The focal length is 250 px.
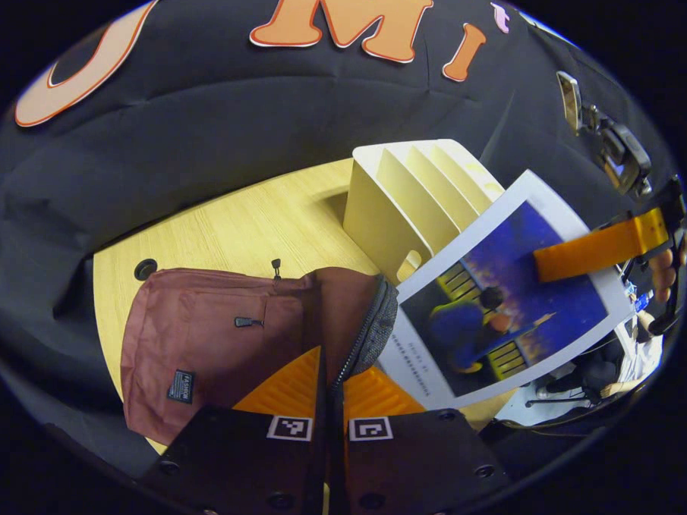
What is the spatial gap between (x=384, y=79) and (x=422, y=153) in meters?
0.235

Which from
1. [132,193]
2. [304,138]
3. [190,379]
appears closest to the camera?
[190,379]

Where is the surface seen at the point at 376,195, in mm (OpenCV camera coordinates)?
(54, -114, 381)

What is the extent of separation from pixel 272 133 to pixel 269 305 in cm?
38.9

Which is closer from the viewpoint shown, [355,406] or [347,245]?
[355,406]

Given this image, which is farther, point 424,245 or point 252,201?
point 252,201

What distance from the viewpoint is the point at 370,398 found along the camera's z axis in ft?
0.293

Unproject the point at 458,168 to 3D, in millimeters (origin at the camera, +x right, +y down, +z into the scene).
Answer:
(268, -229, 482)

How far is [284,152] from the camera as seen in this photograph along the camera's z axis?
19.78 inches

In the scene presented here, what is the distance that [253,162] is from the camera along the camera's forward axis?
1.555 ft

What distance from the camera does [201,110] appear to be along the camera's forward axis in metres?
0.281

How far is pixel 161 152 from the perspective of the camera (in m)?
0.298

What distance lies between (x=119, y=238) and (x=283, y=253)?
1.385 ft

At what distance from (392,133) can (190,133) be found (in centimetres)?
56.0

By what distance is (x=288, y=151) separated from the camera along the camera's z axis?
0.506 metres

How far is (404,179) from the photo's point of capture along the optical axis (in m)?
0.427

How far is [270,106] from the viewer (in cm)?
35.7

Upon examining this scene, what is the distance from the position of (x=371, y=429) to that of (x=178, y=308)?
0.288 m

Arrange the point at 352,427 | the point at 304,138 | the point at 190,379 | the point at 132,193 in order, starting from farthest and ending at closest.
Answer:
the point at 304,138, the point at 132,193, the point at 190,379, the point at 352,427

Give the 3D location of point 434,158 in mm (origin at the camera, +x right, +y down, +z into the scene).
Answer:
(227, -270, 519)

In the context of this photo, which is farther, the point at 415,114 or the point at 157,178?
the point at 415,114

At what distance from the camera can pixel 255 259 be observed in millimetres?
436

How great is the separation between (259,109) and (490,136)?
115.1 centimetres
